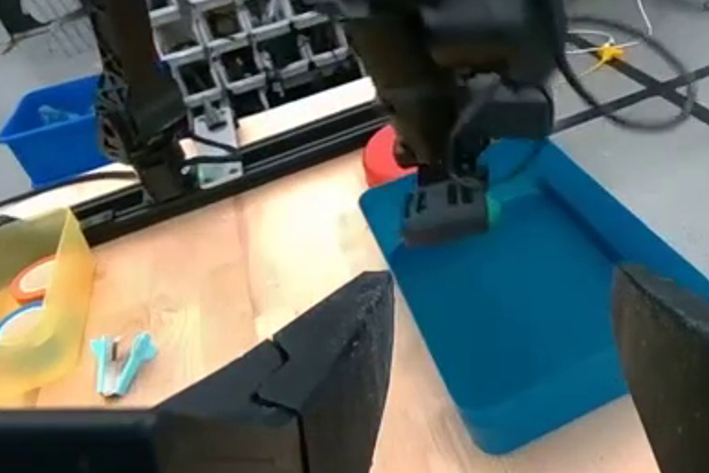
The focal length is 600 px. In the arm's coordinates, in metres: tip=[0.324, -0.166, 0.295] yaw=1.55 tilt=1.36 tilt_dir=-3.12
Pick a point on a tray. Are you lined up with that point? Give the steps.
Tray: pixel (561, 330)
Going straight down, the gripper lands: below the picture
Error right in the picture: about 0.030 m
Error up in the picture: about 0.245 m
Picture right, in the arm's axes = (cos(yaw), sin(yaw)) = (cos(1.55), sin(1.55)) = (0.021, 1.000)
Picture up, in the arm's axes = (-sin(yaw), cos(yaw)) = (-1.000, 0.021)
Move = error right * picture right + error up * picture up = 0.030 * (0.021, 1.000) + 0.245 * (-1.000, 0.021) = (-0.244, 0.035) m
Goal = tip + move = (0.324, -0.166) + (-0.244, 0.035) = (0.080, -0.131) m
Distance to move = sqrt((-0.244)^2 + 0.035^2) = 0.246 m
Lined up (within 0.02 m)? 0.246 >= 0.02, so no
